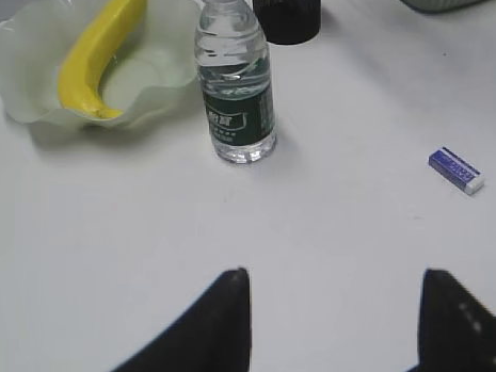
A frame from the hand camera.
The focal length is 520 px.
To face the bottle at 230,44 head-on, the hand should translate 2.9 inches left and 0.8 inches up.
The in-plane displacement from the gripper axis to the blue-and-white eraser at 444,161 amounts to 4.1 inches right and 3.5 inches down.
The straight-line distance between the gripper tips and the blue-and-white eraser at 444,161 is 14.4 inches.
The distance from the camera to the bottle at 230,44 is 15.4 inches.
